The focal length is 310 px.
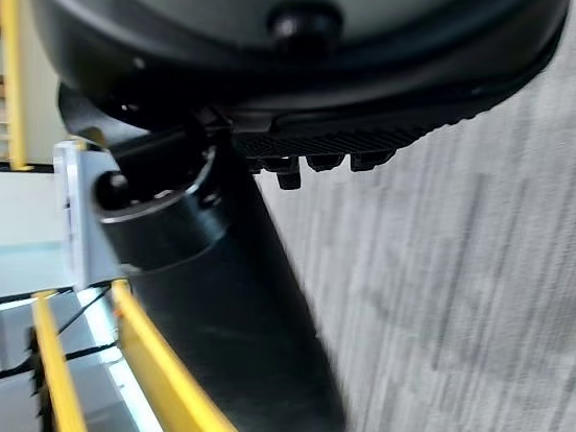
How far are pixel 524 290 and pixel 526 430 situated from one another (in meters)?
0.240

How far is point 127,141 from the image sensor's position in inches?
2.80

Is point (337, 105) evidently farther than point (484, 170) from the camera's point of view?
No

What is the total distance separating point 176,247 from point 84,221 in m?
1.212

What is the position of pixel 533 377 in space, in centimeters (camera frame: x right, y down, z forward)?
(39.6, 26.0, 49.5)

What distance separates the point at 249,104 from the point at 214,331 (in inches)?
2.22

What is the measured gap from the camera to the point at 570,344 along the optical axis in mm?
456

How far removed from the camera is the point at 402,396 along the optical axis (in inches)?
26.63

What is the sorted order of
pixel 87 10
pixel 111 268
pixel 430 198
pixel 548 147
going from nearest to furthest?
pixel 87 10
pixel 548 147
pixel 430 198
pixel 111 268

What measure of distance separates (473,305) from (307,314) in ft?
1.902

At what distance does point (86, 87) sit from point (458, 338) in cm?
68.2

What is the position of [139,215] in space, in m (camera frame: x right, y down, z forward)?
(-0.033, 0.000, 0.070)

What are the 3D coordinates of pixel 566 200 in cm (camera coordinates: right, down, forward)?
(39.9, -2.1, 45.5)

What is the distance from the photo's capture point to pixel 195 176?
0.072 meters

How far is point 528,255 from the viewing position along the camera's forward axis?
49.3 cm

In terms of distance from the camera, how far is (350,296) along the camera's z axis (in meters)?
0.769

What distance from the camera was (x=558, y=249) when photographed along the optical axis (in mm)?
465

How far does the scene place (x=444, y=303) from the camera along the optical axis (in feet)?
1.964

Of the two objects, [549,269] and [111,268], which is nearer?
[549,269]

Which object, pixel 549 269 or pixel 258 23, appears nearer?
pixel 258 23

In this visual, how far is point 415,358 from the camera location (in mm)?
649

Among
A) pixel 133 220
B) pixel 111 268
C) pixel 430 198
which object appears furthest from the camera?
pixel 111 268

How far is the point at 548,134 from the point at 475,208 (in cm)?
14.5
